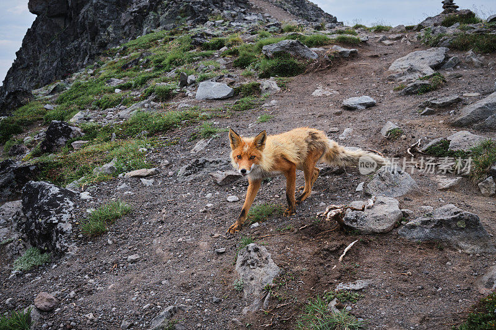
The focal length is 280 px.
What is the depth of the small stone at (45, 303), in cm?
418.0
